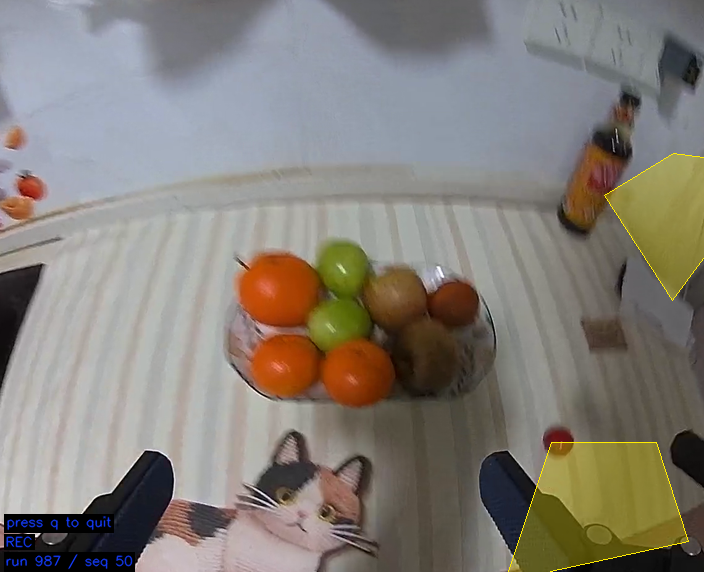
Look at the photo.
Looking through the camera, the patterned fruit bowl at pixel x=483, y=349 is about 14.7 inches away.
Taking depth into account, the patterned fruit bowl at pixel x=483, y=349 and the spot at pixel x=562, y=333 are 5.2 inches apart.
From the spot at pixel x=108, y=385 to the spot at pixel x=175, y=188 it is 11.6 inches.
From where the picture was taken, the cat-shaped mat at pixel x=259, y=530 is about 11.0 inches away.
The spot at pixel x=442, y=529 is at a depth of 11.2 inches.
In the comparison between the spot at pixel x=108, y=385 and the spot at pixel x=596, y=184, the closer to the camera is the spot at pixel x=108, y=385.
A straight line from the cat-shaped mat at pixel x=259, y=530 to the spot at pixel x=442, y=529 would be 6.6 inches long.
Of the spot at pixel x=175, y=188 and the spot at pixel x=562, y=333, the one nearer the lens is the spot at pixel x=562, y=333.
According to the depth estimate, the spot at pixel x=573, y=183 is 19.2 inches from the camera.
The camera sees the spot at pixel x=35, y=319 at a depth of 16.3 inches.
